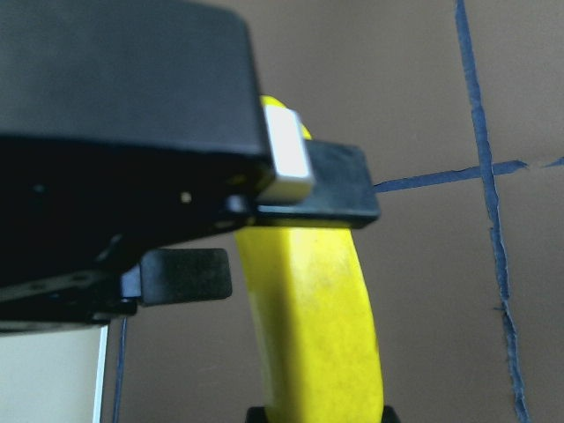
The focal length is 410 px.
From the lens, the surface at (21, 319) is about 120 millimetres away.
Relative to the camera, the surface at (352, 63) sits at a depth of 418 millimetres.
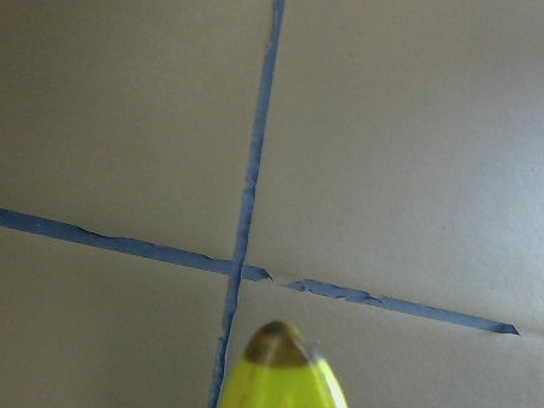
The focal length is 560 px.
From the lens, the surface at (63, 182) is about 328 millimetres away.
Relative to the camera, the surface at (182, 96) sits at a depth of 375 millimetres.
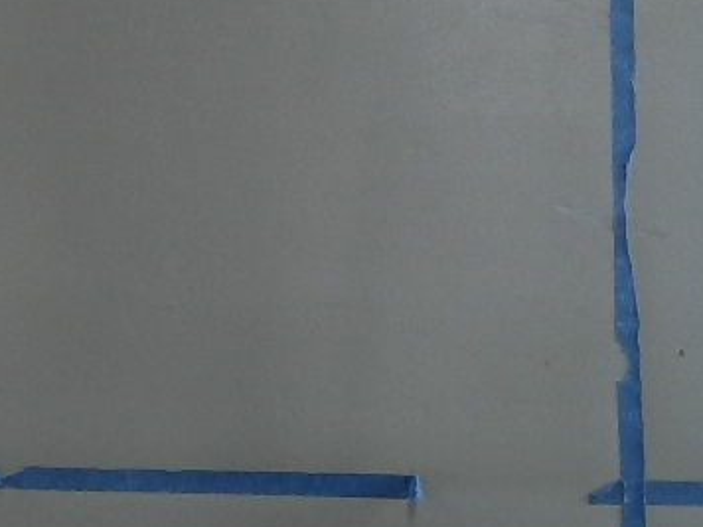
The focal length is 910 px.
From the lens, the surface at (674, 504) is about 381 millimetres away.
Relative to the camera, the surface at (646, 293) sits at a depth of 390 millimetres.
